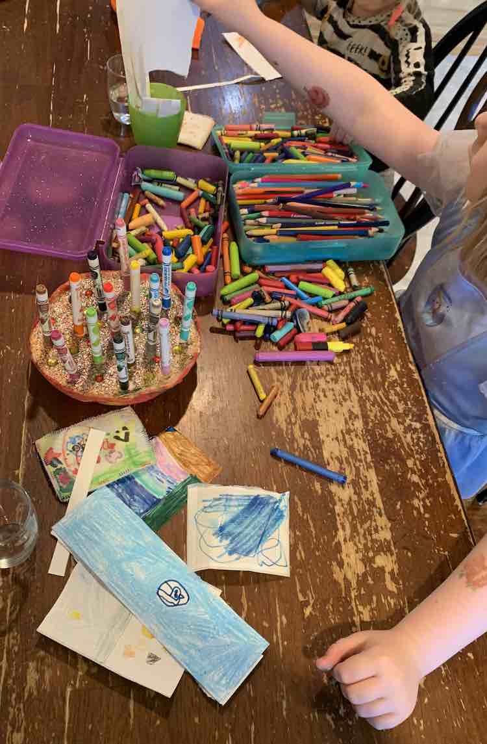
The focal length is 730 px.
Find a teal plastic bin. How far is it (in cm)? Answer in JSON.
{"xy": [321, 247], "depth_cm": 87.5}
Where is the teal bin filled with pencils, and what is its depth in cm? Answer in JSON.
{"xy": [293, 230], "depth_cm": 87.0}
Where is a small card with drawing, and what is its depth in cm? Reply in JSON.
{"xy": [112, 457], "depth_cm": 71.9}
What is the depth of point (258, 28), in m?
0.942
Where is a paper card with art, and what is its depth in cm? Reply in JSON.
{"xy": [162, 594], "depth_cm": 65.6}
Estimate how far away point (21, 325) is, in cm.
80.0
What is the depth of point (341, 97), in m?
0.945
